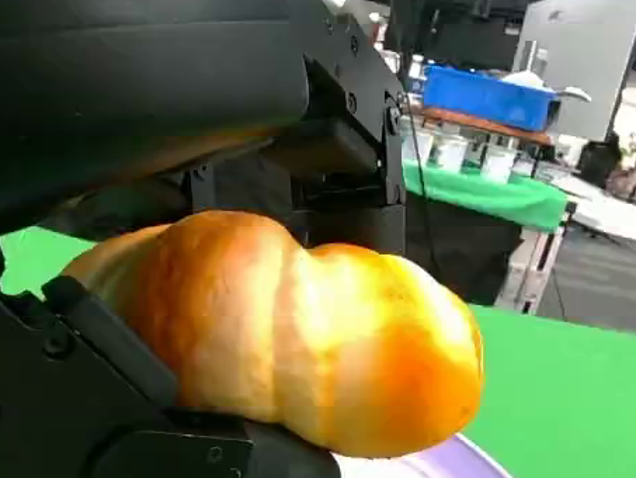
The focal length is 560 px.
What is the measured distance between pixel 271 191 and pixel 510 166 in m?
0.431

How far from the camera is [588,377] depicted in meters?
0.416

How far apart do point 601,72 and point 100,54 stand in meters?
1.416

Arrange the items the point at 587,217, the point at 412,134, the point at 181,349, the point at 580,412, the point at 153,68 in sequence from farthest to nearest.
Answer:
the point at 587,217 > the point at 412,134 > the point at 580,412 > the point at 181,349 > the point at 153,68

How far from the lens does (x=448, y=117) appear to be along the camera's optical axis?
1.033 meters

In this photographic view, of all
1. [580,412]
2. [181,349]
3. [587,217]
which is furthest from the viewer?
[587,217]

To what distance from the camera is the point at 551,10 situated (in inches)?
60.67

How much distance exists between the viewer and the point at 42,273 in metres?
0.394

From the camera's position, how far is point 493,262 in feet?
3.227

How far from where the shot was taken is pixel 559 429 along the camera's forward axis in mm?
326

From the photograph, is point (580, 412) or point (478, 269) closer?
point (580, 412)

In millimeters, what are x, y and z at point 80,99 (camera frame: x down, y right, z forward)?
(-16, -26, 62)

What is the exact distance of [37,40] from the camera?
0.060 meters

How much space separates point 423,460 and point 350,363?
6.56 inches

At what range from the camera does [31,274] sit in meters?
0.390

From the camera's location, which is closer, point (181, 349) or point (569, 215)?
point (181, 349)

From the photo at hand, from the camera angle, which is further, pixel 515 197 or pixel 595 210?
pixel 595 210

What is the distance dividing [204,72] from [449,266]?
3.084ft

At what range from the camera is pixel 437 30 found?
2.423 metres

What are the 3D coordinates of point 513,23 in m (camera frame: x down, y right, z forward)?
(-0.860, 0.776, 2.244)

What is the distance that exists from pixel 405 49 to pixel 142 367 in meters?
2.604

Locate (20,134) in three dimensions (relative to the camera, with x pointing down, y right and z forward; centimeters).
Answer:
(-1.1, -3.2, 5.9)
